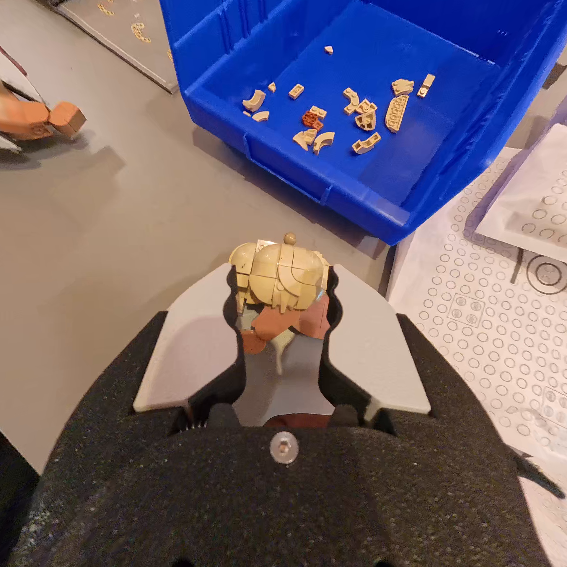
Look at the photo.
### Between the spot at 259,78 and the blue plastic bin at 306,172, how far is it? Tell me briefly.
14.4 cm or so.

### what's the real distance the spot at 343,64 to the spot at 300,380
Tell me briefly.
About 33.0 cm.

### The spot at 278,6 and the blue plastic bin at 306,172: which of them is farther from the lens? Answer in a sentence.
The spot at 278,6 lies farther out.

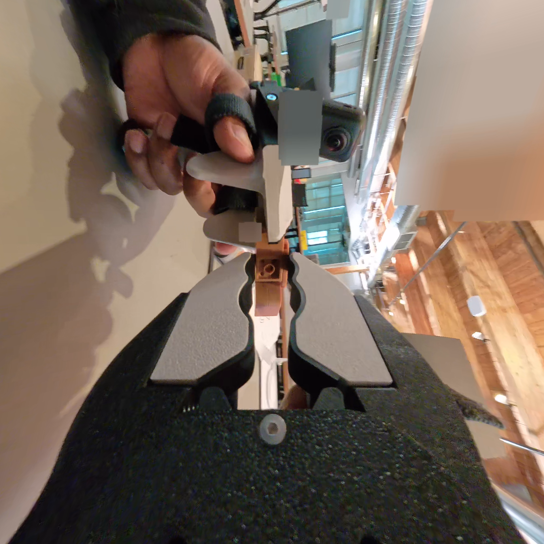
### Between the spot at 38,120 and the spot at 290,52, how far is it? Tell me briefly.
553.5 cm or so.

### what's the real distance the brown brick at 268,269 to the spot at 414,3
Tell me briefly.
About 546.1 cm.

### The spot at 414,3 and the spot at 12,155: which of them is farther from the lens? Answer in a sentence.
The spot at 414,3 lies farther out.

